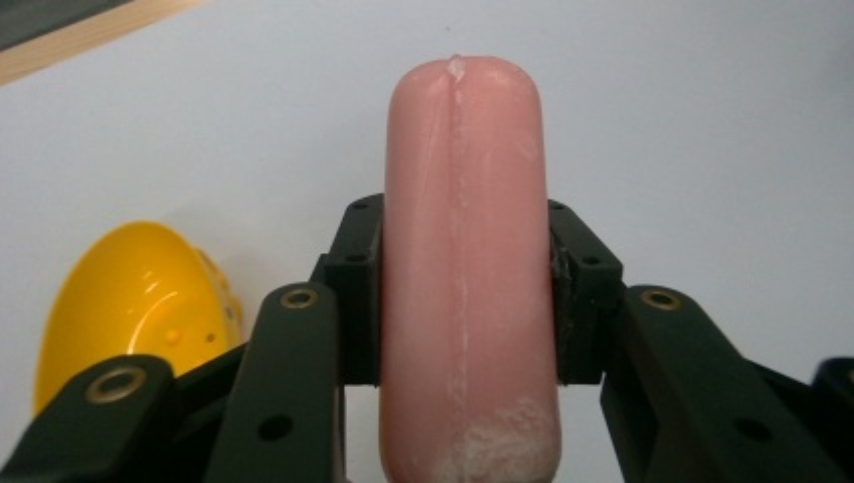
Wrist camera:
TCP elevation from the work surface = 5.3in
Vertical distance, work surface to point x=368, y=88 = 0.0in
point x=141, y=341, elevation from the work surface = 1.1in
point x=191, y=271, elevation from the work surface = 1.5in
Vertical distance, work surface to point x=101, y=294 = 1.9in
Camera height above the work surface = 9.2in
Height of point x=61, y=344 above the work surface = 2.1in
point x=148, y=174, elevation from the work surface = 0.0in
